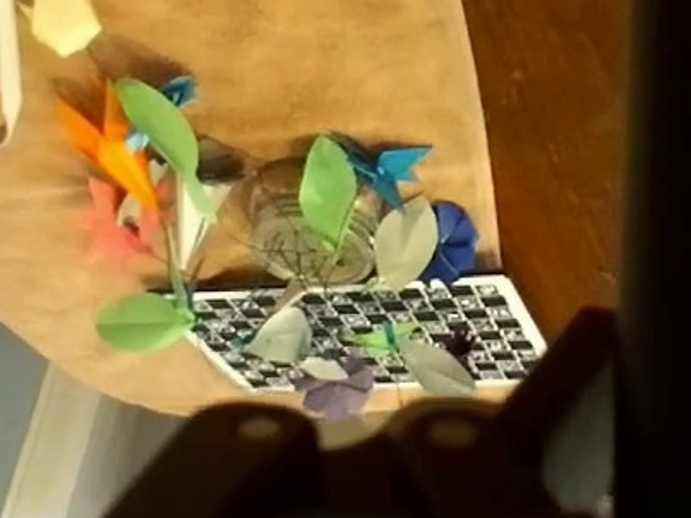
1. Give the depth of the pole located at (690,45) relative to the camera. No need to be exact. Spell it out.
Fifteen centimetres.
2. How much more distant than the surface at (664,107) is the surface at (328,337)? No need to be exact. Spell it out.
Seventy-six centimetres.
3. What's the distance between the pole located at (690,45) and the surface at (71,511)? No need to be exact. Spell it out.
One hundred eighty-six centimetres.
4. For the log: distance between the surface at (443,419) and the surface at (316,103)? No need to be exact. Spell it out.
Sixty-seven centimetres.
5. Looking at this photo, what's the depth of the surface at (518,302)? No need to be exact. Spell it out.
Ninety centimetres.
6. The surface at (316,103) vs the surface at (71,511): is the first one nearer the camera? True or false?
True.
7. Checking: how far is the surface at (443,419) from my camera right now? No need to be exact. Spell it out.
Thirteen centimetres.
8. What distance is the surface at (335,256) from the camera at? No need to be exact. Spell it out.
Eighty-three centimetres.
